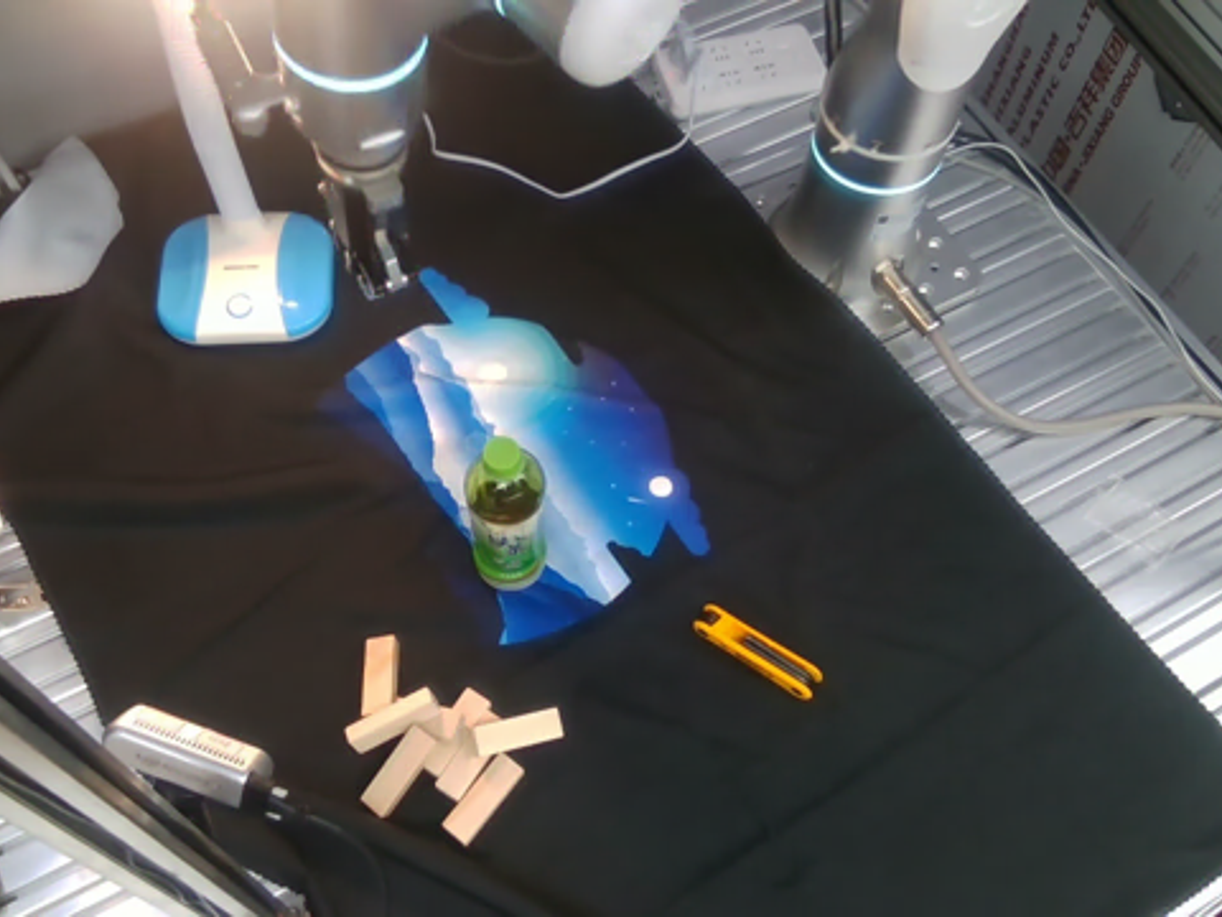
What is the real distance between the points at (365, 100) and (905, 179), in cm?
53.4
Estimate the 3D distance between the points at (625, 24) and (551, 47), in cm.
5.2
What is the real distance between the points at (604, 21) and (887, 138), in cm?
42.1
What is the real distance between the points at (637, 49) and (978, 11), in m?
0.333
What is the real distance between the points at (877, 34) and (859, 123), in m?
0.088
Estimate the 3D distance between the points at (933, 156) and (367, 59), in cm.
56.0
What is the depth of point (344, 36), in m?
0.707
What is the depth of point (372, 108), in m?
0.771
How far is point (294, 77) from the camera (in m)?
0.758
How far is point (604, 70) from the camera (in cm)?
72.3
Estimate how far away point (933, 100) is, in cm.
98.6
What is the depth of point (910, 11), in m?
0.896
